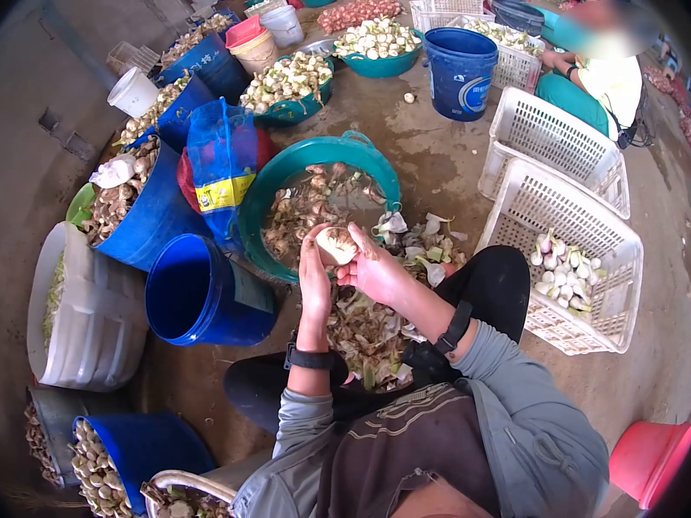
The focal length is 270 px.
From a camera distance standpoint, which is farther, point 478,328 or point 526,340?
point 526,340

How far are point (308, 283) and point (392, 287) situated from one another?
0.116 m

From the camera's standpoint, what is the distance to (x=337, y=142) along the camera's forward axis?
2.976 ft

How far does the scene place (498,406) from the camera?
0.193 metres

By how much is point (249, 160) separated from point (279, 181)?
0.469ft

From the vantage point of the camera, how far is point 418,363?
13.70 inches

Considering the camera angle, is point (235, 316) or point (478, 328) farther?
point (235, 316)

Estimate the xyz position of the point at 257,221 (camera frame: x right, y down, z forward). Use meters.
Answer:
(-0.322, -0.140, 0.931)

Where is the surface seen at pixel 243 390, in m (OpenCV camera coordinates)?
(-0.184, 0.243, 0.418)

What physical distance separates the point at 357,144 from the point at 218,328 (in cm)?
73.7

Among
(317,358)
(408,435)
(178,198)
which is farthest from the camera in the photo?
(178,198)

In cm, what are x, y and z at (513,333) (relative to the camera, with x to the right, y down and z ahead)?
(29.2, 12.6, 37.8)

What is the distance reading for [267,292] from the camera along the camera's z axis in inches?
35.16

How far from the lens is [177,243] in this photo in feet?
2.305

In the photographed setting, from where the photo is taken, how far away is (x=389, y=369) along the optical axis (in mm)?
718

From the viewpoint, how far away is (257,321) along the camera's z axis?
32.81 inches

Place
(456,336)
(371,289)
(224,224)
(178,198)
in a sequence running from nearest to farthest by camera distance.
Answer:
(456,336)
(371,289)
(178,198)
(224,224)

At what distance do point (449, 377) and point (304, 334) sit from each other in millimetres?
226

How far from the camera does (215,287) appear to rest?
1.918 feet

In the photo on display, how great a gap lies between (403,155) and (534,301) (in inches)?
31.23

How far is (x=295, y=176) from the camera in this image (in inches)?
39.48

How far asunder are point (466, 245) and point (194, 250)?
0.946 metres

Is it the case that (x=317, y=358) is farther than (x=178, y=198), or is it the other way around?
(x=178, y=198)
